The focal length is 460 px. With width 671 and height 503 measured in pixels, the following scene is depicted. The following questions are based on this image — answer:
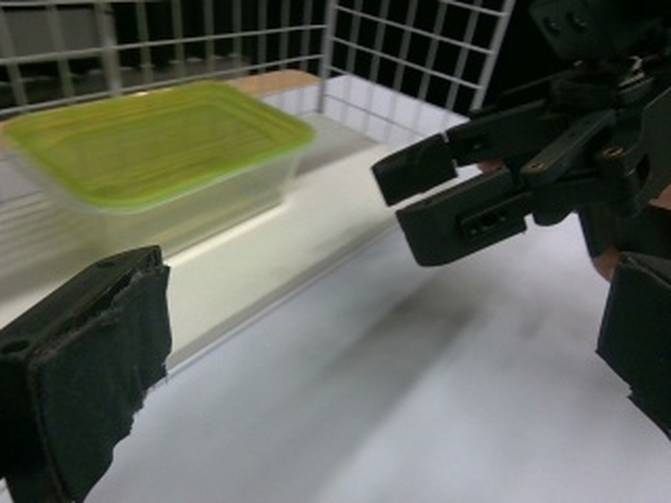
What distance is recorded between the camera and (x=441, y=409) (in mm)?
217

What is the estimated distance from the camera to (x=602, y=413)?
22.8cm

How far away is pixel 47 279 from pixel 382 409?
0.176m

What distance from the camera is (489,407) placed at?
22.2 centimetres

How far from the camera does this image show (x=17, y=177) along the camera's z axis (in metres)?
0.290

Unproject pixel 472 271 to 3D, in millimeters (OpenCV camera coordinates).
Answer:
(93, 14, 307)

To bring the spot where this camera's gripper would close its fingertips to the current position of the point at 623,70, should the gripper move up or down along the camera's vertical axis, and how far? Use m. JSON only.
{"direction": "up", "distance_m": 0.073}

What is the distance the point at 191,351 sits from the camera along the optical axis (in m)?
0.214

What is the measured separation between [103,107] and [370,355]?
219mm

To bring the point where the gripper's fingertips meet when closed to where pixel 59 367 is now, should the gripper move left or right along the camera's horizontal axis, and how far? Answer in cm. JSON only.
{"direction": "left", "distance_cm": 4.6}

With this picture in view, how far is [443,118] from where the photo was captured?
20.80 inches

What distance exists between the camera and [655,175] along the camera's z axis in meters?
0.142

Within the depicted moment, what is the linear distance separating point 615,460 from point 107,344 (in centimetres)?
23.2

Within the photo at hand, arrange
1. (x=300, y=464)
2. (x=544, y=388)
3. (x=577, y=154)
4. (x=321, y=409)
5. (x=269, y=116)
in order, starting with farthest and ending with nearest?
(x=269, y=116) → (x=544, y=388) → (x=321, y=409) → (x=300, y=464) → (x=577, y=154)

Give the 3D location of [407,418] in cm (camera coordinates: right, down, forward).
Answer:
(3.4, 7.8, 21.1)

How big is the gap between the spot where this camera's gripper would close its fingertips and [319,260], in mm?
160

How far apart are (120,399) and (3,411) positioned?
0.017m

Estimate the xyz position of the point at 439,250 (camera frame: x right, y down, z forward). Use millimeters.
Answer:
(35, 0, 153)

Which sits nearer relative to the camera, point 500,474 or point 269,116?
point 500,474

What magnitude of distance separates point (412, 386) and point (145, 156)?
0.233 meters

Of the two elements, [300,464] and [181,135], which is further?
[181,135]

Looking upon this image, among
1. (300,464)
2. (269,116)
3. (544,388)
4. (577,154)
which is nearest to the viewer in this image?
(577,154)

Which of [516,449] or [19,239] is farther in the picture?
[19,239]

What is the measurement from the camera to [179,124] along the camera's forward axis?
31.8cm

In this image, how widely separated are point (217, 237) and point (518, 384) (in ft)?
0.615

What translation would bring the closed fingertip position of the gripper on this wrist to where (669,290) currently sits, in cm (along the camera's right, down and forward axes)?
(4.4, -0.1, -3.9)

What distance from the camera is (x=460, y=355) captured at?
247 millimetres
